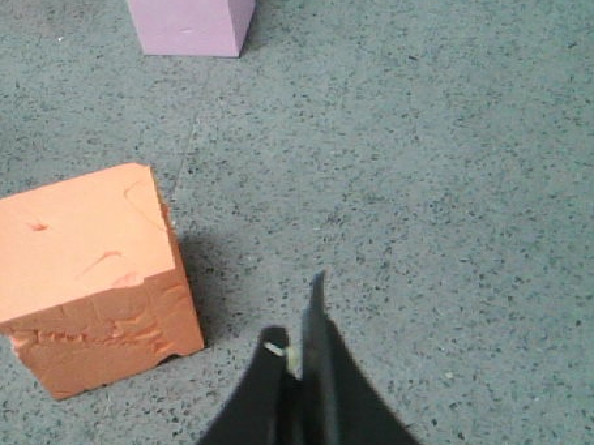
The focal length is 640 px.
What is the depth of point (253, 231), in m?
0.310
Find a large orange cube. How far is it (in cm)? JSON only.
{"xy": [90, 278], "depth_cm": 22.5}
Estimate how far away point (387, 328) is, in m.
0.270
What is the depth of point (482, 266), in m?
0.286
